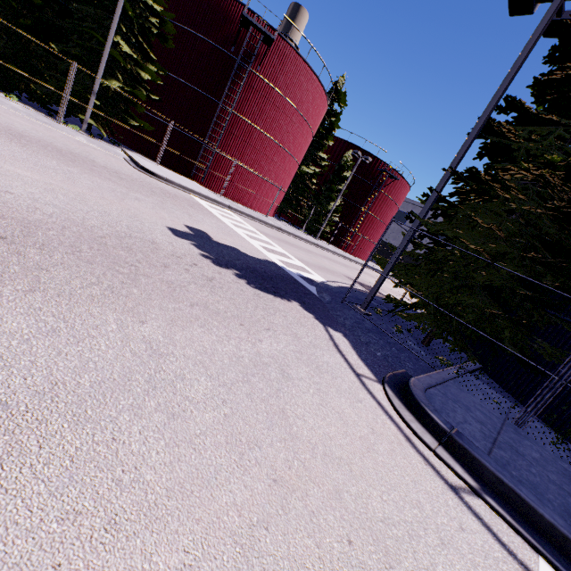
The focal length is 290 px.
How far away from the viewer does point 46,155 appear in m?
8.59

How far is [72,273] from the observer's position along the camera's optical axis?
3803 millimetres

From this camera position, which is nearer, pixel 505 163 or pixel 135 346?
pixel 135 346

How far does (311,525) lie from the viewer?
2.29m

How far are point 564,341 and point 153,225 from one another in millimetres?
12515

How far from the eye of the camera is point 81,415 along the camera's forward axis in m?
2.19

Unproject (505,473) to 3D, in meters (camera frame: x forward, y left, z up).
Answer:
(4.04, -3.11, -2.65)

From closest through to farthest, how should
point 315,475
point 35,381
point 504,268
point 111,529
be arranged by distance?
point 111,529 < point 35,381 < point 315,475 < point 504,268

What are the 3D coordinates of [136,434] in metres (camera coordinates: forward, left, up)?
(2.26, 1.18, -1.18)

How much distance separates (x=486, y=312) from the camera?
26.8 feet

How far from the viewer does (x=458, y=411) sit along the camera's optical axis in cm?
536

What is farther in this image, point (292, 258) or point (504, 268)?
point (292, 258)

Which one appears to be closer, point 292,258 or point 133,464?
point 133,464

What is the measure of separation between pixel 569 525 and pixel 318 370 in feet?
11.9

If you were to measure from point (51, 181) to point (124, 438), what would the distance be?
23.5 ft

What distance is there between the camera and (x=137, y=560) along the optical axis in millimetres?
1615

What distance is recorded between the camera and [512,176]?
8117mm

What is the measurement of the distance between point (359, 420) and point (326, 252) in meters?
23.2

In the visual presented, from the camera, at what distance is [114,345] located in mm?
3004

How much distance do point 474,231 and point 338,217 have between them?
1190 inches

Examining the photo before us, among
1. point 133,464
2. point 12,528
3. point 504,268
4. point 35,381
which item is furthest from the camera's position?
point 504,268

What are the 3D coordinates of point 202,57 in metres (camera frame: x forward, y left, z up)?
(20.31, 5.87, 16.22)

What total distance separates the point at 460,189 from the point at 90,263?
31.6ft
